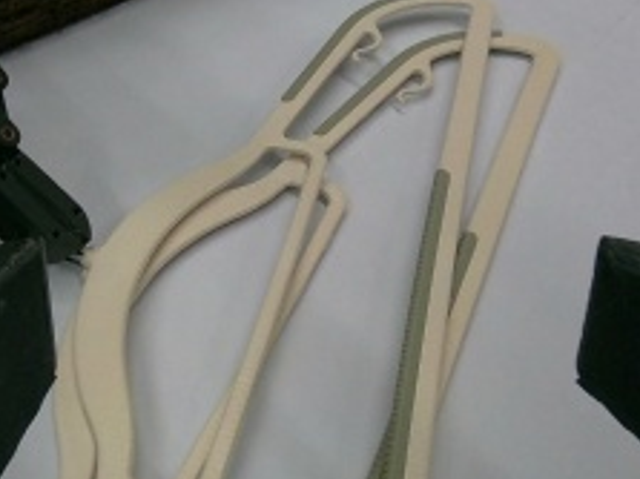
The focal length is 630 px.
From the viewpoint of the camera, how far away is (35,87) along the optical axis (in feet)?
1.006

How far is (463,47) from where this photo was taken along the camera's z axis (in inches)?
12.41

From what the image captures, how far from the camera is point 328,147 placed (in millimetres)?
270

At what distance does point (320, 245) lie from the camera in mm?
238

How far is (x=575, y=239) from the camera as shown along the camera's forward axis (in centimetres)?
24.0

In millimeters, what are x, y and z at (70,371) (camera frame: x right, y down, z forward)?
(-84, 44, 203)

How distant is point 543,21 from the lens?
1.098ft

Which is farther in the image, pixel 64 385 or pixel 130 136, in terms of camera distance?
pixel 130 136

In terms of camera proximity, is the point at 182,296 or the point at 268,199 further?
the point at 268,199

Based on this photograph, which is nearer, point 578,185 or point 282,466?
point 282,466

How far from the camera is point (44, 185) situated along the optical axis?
0.215m

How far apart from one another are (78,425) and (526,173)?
19.5 centimetres

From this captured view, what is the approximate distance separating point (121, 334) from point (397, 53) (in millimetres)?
200

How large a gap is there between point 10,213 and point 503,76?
0.229m

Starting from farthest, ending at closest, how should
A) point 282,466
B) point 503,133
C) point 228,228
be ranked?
1. point 503,133
2. point 228,228
3. point 282,466

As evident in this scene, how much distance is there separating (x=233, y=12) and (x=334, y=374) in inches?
9.00

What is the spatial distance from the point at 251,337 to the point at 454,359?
0.221ft

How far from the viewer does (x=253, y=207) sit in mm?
249

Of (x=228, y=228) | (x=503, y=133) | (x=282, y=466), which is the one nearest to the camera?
(x=282, y=466)

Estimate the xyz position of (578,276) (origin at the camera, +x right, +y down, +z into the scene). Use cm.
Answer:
(9.0, 1.3, 23.0)

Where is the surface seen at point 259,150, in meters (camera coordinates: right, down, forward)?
(-0.026, -0.038, 0.267)

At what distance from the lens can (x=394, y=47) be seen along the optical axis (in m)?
0.324

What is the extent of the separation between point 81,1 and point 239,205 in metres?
0.178
